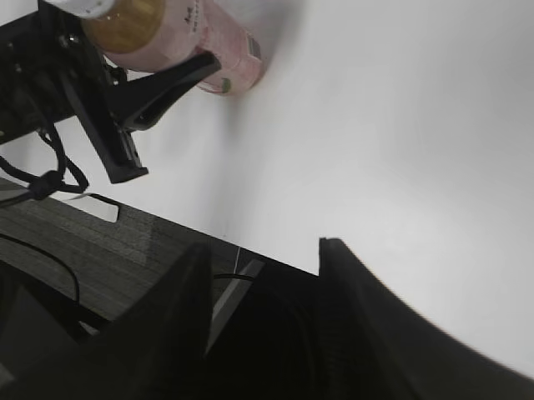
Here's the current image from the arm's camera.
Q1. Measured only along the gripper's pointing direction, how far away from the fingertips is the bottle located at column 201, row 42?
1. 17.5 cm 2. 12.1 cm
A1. 1

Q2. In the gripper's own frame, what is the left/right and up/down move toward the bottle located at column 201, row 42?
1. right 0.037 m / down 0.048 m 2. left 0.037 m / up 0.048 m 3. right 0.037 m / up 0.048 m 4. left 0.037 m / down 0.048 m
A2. 2

